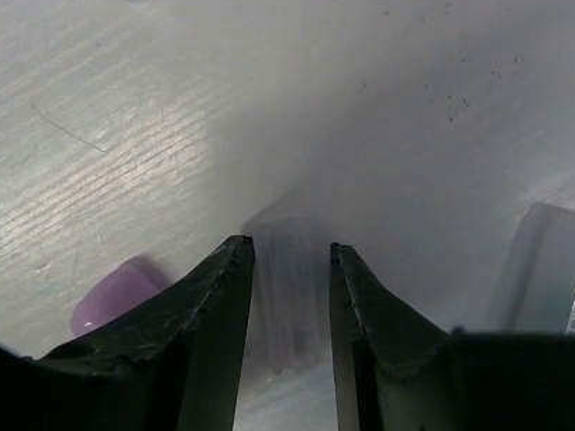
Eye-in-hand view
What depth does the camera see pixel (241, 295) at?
About 0.135 m.
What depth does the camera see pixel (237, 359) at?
About 0.129 m.
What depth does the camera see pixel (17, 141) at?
About 0.147 m.
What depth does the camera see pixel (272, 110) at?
About 0.145 m.
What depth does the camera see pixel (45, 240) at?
About 0.152 m.
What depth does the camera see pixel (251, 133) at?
About 0.146 m.
